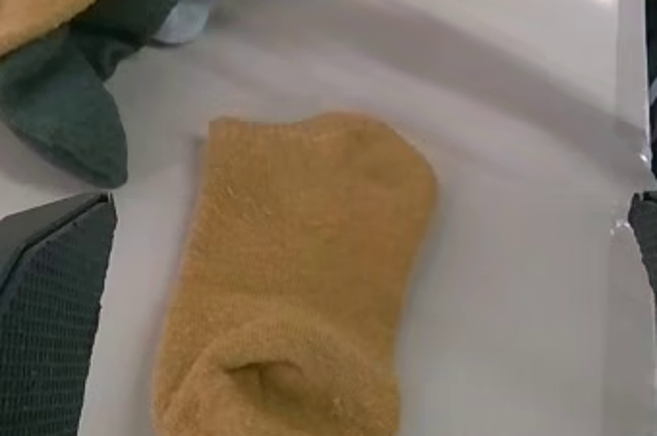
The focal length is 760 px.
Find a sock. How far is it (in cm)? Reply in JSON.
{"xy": [277, 398], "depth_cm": 21.3}
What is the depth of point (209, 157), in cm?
28.9
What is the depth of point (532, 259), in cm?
30.9
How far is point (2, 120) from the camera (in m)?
0.276
